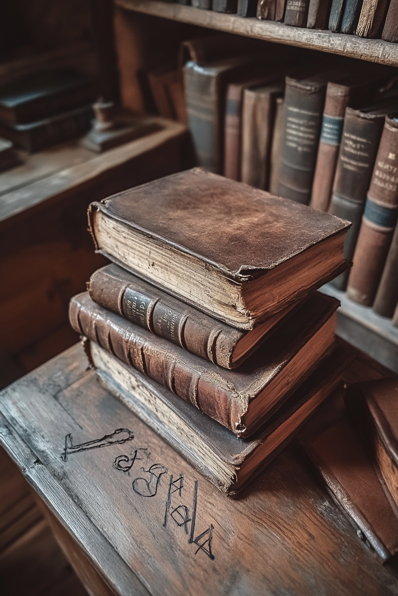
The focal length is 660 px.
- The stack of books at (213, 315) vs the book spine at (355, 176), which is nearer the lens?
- The stack of books
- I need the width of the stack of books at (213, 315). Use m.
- 0.274 m
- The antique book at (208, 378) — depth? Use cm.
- 63.2 cm
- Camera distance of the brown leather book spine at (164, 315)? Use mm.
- 649 mm
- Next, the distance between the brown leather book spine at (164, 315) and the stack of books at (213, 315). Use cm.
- 5.5 cm
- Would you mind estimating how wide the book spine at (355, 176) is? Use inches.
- 1.6 in
